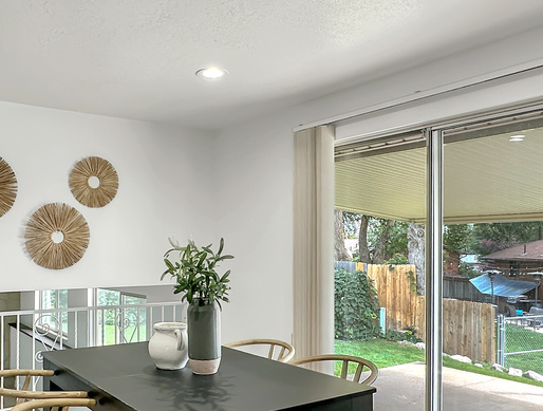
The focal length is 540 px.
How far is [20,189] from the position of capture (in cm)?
385

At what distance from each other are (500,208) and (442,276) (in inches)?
19.2

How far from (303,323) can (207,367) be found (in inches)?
63.1

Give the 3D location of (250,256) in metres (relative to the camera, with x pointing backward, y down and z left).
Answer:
(-4.44, 0.42, 0.18)

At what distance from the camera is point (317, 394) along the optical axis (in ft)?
6.45

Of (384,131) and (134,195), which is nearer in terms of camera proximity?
(384,131)

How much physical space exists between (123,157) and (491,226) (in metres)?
2.79

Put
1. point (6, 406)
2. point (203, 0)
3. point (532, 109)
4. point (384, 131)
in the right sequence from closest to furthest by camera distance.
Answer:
point (203, 0), point (532, 109), point (384, 131), point (6, 406)

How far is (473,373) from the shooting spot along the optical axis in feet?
9.85

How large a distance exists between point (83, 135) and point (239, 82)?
143 cm

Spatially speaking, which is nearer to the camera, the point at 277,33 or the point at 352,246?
the point at 277,33

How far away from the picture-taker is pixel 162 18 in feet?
8.32

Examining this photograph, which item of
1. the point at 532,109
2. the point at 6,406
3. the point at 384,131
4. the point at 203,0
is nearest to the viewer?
the point at 203,0

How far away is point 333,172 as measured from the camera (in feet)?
12.3

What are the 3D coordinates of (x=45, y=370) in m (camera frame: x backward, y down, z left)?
(-2.32, 0.75, 1.03)

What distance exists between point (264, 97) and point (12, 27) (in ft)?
5.86

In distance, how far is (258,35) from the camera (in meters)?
2.79

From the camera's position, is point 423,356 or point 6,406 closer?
point 423,356

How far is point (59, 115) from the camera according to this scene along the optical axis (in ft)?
13.3

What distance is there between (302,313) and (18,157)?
2.33 metres

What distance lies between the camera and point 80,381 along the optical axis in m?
2.10

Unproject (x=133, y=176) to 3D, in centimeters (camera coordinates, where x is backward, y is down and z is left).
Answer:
(-445, -23, 115)

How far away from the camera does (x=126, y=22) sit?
2555 mm
